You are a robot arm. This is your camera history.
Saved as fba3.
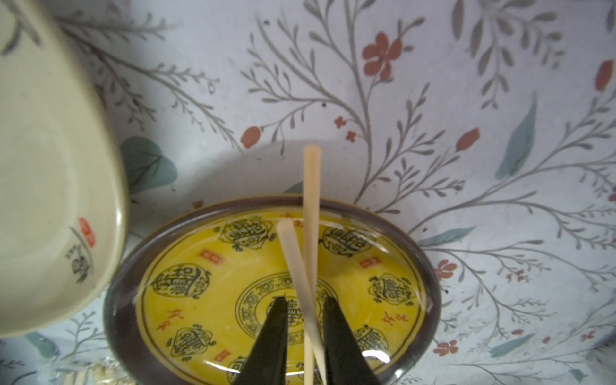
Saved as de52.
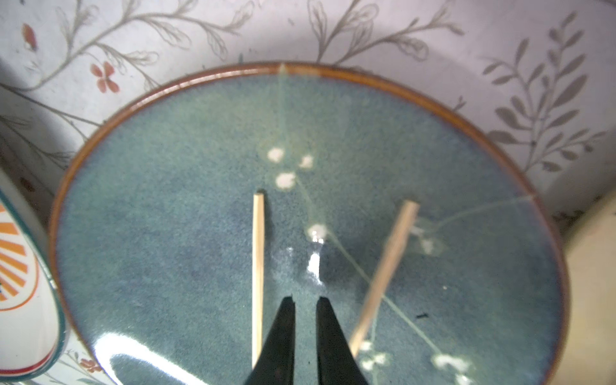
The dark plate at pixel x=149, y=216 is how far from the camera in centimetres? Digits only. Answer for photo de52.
9.3
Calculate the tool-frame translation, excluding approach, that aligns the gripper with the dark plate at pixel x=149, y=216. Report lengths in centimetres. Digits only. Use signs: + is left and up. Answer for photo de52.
[6.8, 3.6]
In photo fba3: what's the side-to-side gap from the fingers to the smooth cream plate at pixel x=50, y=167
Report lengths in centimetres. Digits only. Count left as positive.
8.8
